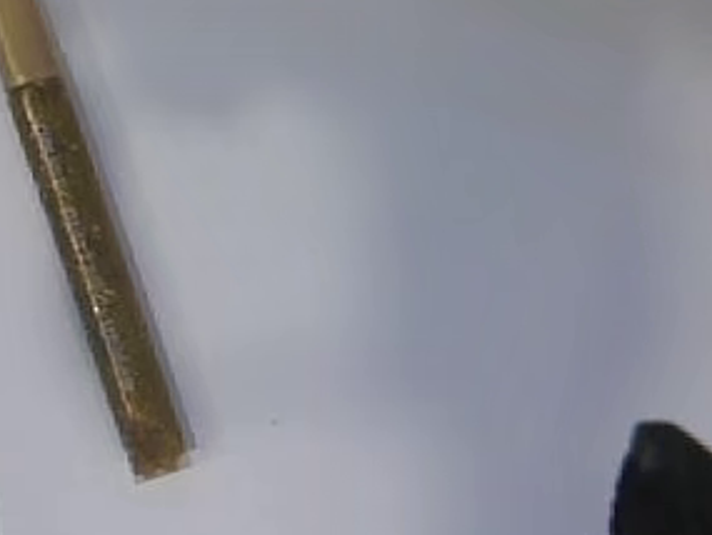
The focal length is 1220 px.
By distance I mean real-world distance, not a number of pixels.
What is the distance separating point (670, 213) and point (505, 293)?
4.4cm

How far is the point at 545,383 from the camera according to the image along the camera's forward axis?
11.93 inches

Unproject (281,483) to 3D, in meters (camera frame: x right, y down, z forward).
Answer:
(-0.018, 0.053, 0.302)

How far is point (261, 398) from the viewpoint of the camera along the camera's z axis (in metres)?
0.300

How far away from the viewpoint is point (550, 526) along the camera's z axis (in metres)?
0.306

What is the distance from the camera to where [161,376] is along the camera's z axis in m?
0.291

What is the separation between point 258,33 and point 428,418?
0.102 m

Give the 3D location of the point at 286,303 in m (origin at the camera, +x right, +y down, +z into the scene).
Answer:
(-0.017, 0.009, 0.298)

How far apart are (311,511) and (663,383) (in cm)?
9.1

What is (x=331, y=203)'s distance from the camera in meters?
0.297

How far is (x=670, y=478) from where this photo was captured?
0.107m

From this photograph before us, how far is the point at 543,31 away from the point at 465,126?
29mm

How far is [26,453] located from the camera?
0.979ft

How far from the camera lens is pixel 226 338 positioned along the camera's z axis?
0.298 metres
